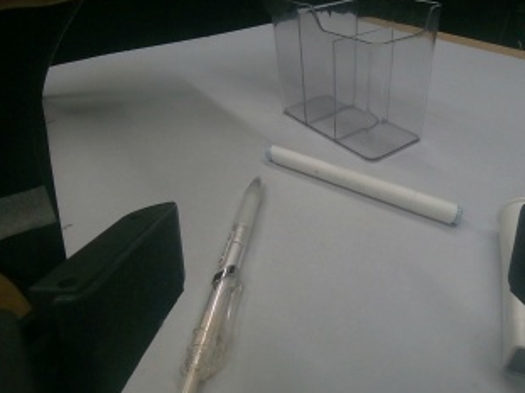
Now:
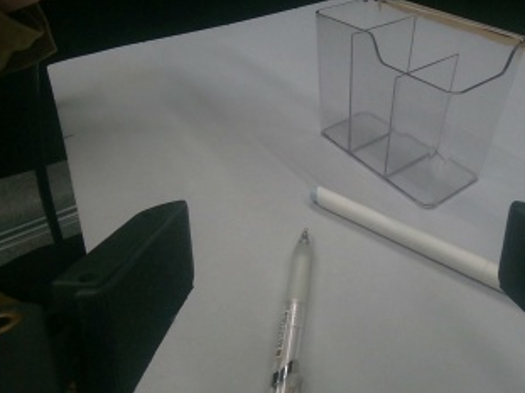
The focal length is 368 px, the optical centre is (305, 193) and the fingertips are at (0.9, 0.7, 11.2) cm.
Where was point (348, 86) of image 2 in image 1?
[300, 61]
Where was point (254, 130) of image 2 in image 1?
[223, 112]
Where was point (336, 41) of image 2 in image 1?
[289, 25]
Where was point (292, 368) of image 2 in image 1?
[233, 273]
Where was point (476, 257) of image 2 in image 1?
[408, 189]
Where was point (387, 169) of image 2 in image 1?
[336, 133]
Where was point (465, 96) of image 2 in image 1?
[389, 48]
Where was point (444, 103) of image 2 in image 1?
[373, 57]
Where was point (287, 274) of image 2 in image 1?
[238, 209]
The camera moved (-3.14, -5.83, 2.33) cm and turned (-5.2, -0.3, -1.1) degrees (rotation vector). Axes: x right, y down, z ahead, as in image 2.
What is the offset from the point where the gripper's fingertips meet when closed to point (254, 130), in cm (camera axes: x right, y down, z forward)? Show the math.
In image 1: (223, 112)
Lens distortion: small
Corrected for the turn = (223, 112) rotated by (5.2, 0.3, 1.1) degrees = (225, 75)
Shift in y = 75 - 130 = -55 px
Pixels from centre = 75 - 193 = -118 px
Depth = (focal length · move down - pixels from centre · move ahead) / shift = (368 · (-5.83) - (-118) · 2.33) / (-55) = (-2145.44 - (-274.94)) / (-55) = -1870.5 / (-55) = 34.0 cm
Right of the camera = (x - centre x) · depth / focal length = (254 - 305) · 34.0 / 368 = -4.7 cm
Down from the camera = (y - centre y) · depth / focal length = (130 - 193) · 34.0 / 368 = -5.8 cm
From the fingertips = (right, down, depth) - fingertips = (-4.7, -5.8, 34.0) - (0.9, 0.7, 11.2) = (-5.6, -6.5, 22.8) cm
If I closed now, would that point be between the fingertips? no
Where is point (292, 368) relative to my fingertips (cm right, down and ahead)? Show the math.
In image 1: (233, 273)
Lens distortion: small
Corrected for the turn = (233, 273) rotated by (5.2, 0.3, 1.1) degrees = (235, 237)
Shift in y = 237 - 368 = -131 px
Pixels from centre = 237 - 193 = 44 px
Depth = (focal length · move down - pixels from centre · move ahead) / shift = (368 · (-5.83) - 44 · 2.33) / (-131) = (-2145.44 - 102.52) / (-131) = -2247.96 / (-131) = 17.2 cm
Right of the camera = (x - centre x) · depth / focal length = (292 - 305) · 17.2 / 368 = -0.6 cm
Down from the camera = (y - centre y) · depth / focal length = (368 - 193) · 17.2 / 368 = 8.2 cm
From the fingertips = (right, down, depth) - fingertips = (-0.6, 8.2, 17.2) - (0.9, 0.7, 11.2) = (-1.5, 7.5, 6.0) cm
If I closed now, would that point be between the fingertips? no
